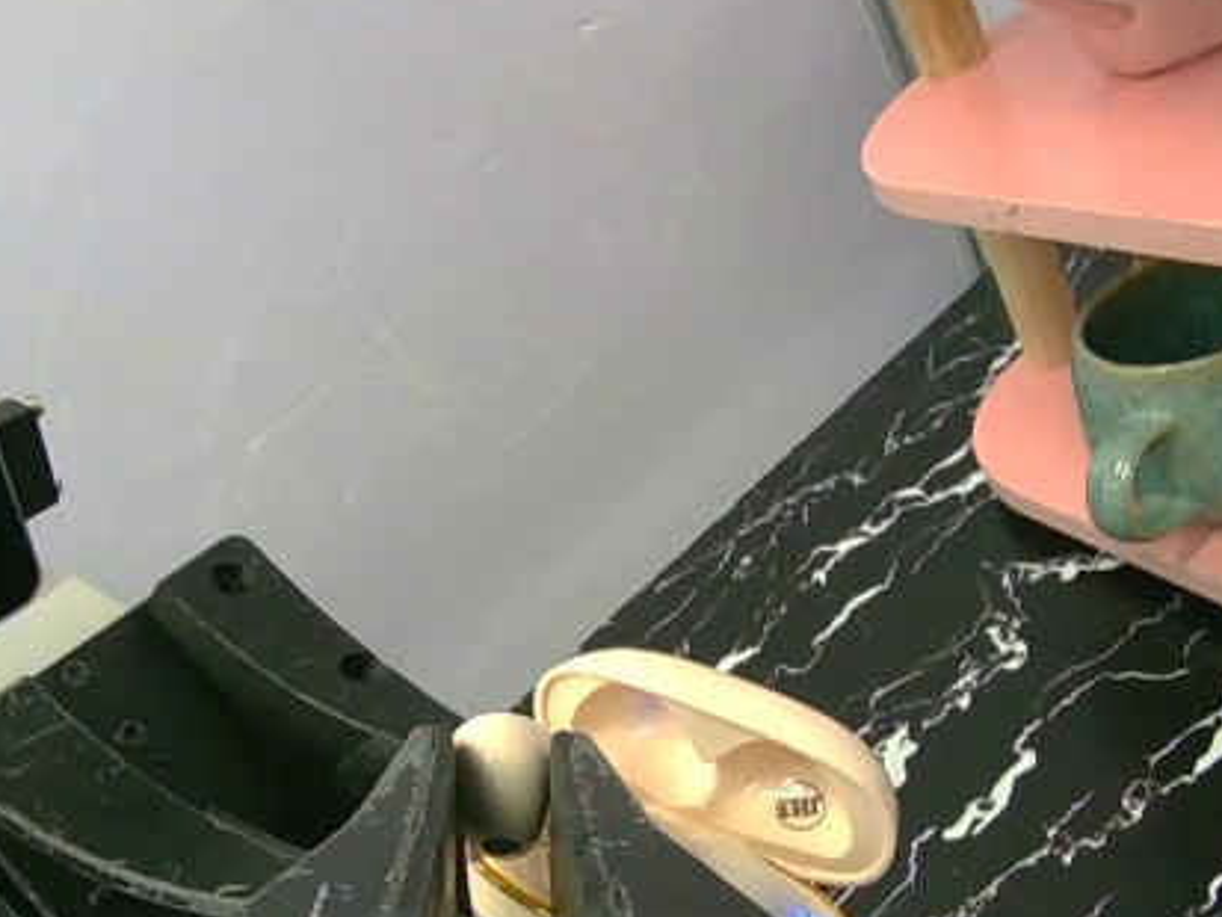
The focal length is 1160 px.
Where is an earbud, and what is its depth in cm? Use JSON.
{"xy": [498, 746], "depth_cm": 13.9}
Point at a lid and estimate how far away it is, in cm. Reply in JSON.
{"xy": [723, 758], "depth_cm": 15.4}
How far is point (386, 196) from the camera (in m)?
0.631
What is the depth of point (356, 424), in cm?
66.0
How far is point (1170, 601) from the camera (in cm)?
49.4
